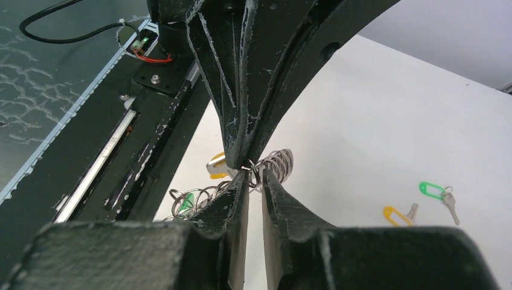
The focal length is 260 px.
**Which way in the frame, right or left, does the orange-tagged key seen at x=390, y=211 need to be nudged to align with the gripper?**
left

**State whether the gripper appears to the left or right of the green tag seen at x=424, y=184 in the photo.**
left

